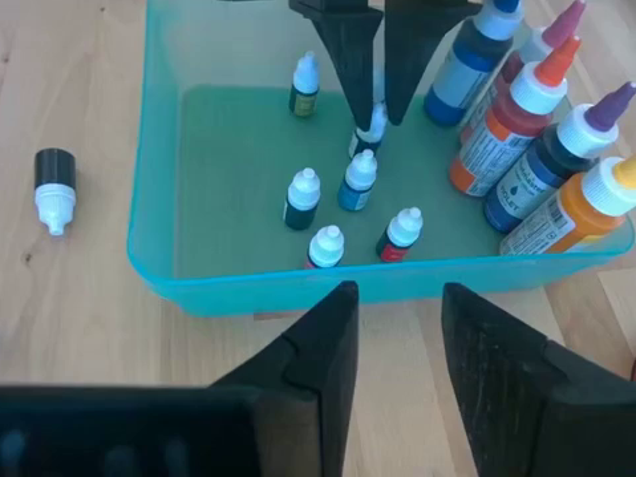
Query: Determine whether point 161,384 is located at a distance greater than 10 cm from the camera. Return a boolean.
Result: True
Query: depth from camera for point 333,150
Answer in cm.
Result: The camera is 30.0 cm from point 333,150.
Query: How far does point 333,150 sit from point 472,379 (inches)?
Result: Estimated: 9.3 in.
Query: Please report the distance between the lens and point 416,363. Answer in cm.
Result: The camera is 23.8 cm from point 416,363.
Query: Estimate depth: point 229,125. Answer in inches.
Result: Roughly 11.7 in.
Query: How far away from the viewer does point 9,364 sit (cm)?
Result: Roughly 21.2 cm from the viewpoint.
